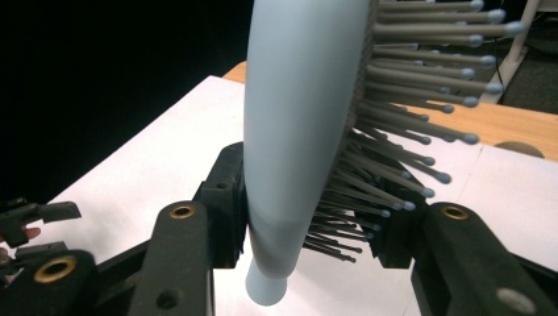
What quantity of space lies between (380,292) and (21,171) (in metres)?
1.135

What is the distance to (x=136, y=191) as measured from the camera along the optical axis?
43.3 cm

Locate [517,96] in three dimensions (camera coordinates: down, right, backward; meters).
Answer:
(-0.262, 1.029, -1.219)

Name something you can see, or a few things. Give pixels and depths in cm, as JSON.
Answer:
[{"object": "brush", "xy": [303, 117], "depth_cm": 5.6}]

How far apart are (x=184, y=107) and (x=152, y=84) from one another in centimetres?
74.0

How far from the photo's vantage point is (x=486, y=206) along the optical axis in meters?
0.275

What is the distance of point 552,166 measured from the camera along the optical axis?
11.17 inches

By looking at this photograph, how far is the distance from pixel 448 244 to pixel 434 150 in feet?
1.024

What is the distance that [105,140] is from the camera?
3.616 feet

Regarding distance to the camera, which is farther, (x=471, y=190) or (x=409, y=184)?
(x=471, y=190)

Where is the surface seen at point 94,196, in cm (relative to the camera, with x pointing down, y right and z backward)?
(6.2, -29.3, -45.2)

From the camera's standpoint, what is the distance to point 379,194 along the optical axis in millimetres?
76

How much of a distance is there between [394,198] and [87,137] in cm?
121.9

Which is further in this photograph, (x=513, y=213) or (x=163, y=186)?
(x=163, y=186)

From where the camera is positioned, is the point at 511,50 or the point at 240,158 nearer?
the point at 240,158

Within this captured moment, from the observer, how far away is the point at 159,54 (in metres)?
1.176

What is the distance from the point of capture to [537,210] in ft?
0.853

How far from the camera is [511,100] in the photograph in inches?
47.86
